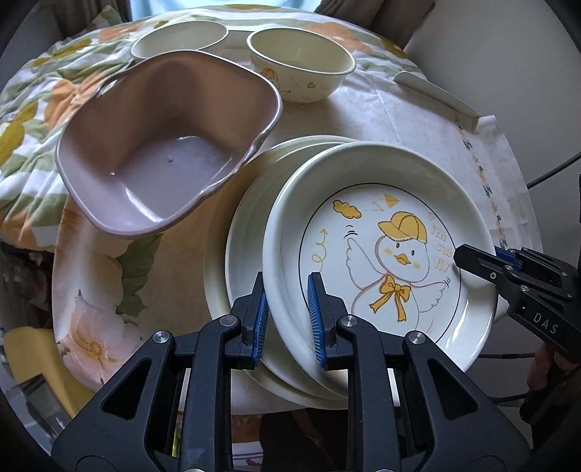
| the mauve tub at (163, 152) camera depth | 16.2 centimeters |
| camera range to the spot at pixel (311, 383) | 9.0 centimeters |
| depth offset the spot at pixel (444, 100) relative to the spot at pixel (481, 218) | 16.8 centimeters |
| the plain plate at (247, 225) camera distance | 12.7 centimeters |
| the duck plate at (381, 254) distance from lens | 13.6 centimeters |
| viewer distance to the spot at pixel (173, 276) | 13.3 centimeters |
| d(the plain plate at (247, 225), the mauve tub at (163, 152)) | 11.0 centimeters |
